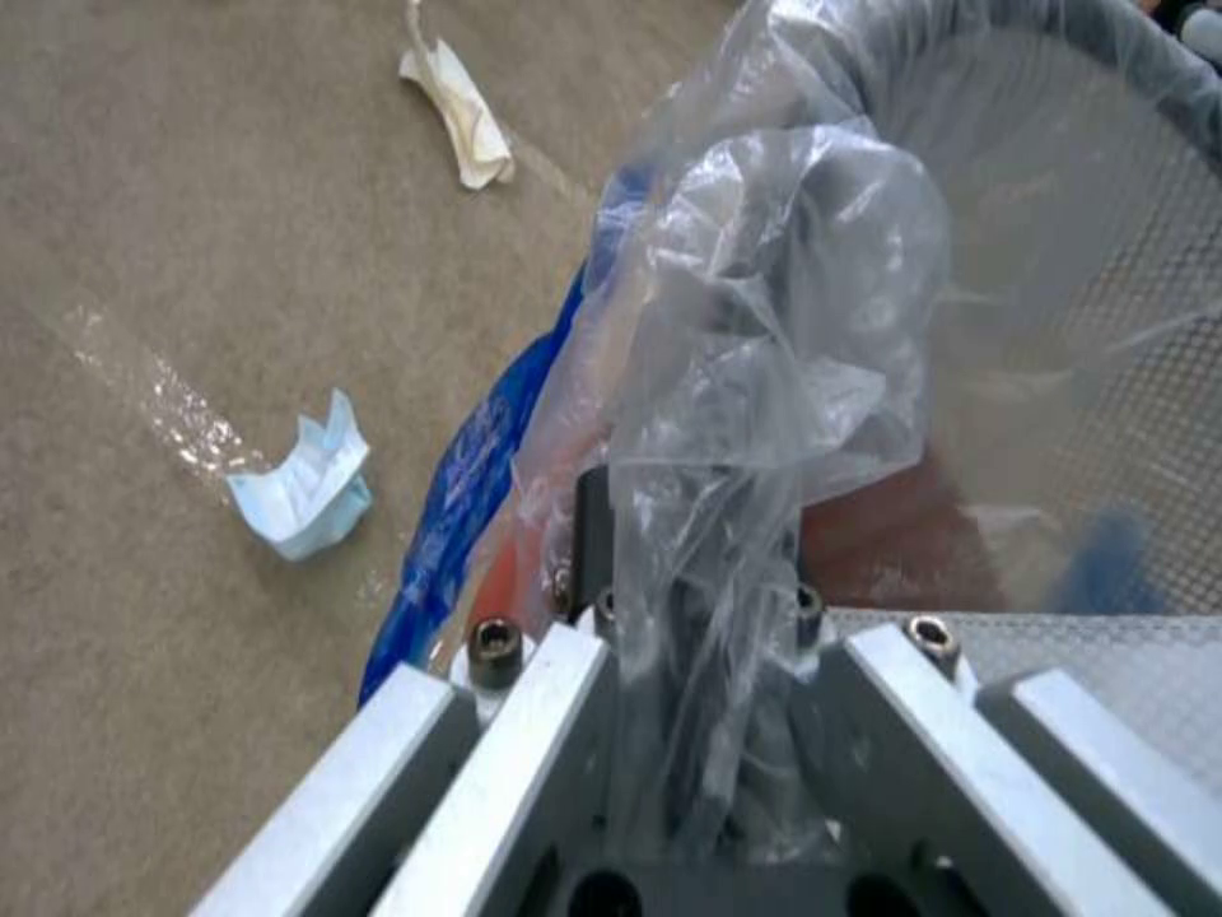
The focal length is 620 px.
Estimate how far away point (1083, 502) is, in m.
0.209
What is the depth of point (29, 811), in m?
0.347
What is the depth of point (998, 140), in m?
0.139
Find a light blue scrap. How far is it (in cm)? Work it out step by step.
Location: (307, 485)
Opposite edges: (290, 452), (353, 529)
Apparent span = √((353 - 290)² + (529 - 452)²) = 99 px
Real span ≈ 7.8 cm
Distance = focal length · real span / apparent span = 620 · 7.8 / 99 = 48.8 cm
